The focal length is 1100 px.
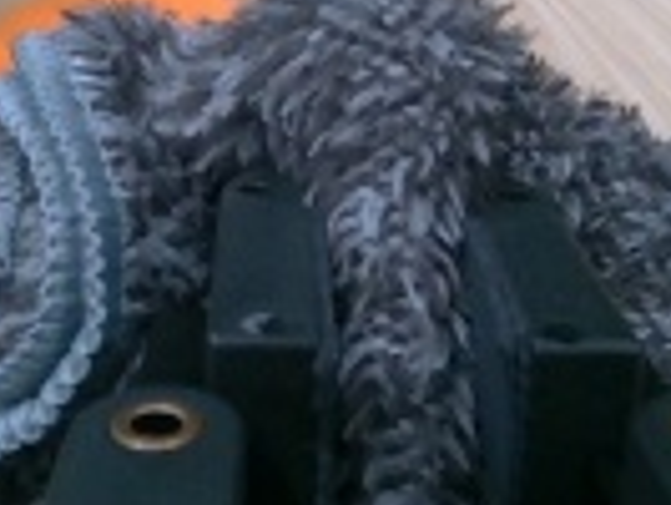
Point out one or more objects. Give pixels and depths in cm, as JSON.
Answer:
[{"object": "cloth", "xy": [612, 194], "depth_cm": 10.5}]

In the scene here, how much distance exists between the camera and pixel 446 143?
97 mm

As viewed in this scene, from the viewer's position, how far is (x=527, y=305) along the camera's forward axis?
0.257ft

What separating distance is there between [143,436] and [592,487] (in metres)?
0.030

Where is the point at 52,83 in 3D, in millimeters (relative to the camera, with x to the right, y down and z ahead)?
(-27, -16, 102)

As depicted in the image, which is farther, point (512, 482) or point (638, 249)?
point (638, 249)

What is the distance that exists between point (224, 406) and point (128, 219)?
0.028m

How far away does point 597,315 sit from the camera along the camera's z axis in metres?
0.077

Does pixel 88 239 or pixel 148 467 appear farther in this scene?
pixel 88 239

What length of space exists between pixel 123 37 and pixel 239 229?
0.109 feet

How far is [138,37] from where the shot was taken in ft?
0.365

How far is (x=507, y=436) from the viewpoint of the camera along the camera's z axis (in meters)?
0.078

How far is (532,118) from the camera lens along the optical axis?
0.347ft

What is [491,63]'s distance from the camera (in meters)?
0.106

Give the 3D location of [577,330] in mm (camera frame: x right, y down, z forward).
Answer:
(16, 5, 75)

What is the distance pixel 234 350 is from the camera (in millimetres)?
73

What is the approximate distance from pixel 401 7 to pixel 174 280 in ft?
0.122
